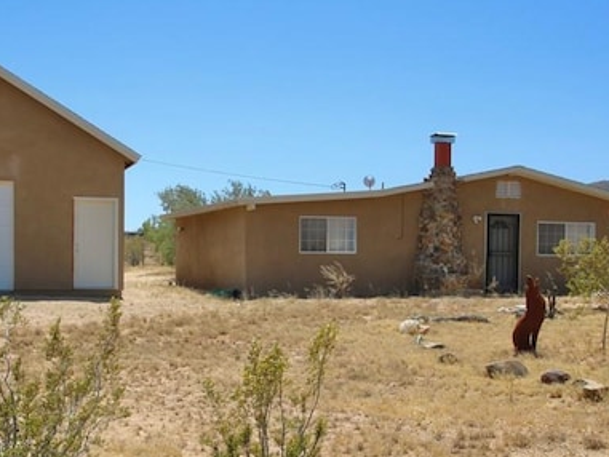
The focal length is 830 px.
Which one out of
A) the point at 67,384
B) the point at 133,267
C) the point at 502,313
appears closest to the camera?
the point at 67,384

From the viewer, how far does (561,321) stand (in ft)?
49.5

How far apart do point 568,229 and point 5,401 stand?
2136 cm

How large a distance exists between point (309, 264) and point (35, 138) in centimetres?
753

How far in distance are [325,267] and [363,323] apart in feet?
21.2

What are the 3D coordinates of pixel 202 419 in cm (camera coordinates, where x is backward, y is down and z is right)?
(-725, 169, -91)

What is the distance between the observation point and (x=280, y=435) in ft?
17.0

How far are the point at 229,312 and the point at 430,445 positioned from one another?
9.11 m

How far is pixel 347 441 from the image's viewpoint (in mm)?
6674

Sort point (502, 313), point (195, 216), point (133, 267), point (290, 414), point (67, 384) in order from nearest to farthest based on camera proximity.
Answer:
point (67, 384) → point (290, 414) → point (502, 313) → point (195, 216) → point (133, 267)

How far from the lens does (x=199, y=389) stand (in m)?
8.66

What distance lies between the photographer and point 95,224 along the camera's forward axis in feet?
60.1

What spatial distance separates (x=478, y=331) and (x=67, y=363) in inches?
394

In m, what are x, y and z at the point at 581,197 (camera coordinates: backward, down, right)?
(-23.95, -0.88, 7.81)

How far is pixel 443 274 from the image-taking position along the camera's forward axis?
71.9 feet

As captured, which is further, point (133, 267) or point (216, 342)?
point (133, 267)

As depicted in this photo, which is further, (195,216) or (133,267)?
(133,267)

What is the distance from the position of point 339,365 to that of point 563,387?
266 centimetres

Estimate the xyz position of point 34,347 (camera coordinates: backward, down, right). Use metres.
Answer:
(-10.41, 1.53, -3.47)

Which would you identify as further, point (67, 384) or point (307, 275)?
point (307, 275)

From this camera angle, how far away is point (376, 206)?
22138mm

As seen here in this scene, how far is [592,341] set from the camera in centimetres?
1260

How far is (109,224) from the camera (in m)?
18.4
